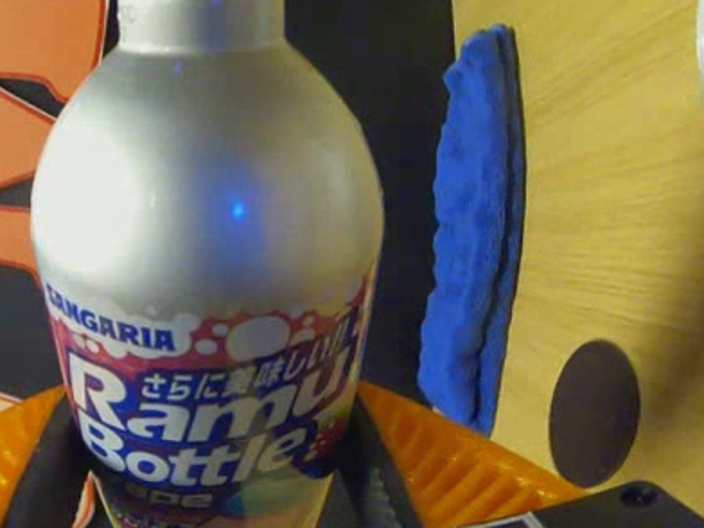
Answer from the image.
How far into the scene is the spot at pixel (x=72, y=166), counting from the camera (centimeters)? A rough figure will do. Just the number. 8
Estimate the camera's range to the spot at pixel (x=237, y=117). Give it in centimeters. A rough figure will do. Just the number. 8
Estimate the distance that separates the spot at pixel (x=688, y=173) and the spot at pixel (x=72, y=166). Give it in centimeters. A rough figure will do. Just the number. 25
The spot at pixel (x=439, y=496) from the spot at pixel (x=6, y=142), distance (centimeters)? A rough figure will do. Just the number. 56
Depth to the spot at pixel (x=6, y=142), please. Give it in centimeters. A rough figure will do. Just the number. 49
Please report the distance between the lens and the spot at pixel (x=688, y=173). Give it in centimeters. A rough figure will do. Just the number. 23
depth from camera for the spot at pixel (x=270, y=336)
Give it in centimeters. A rough figure will do. Just the number. 9
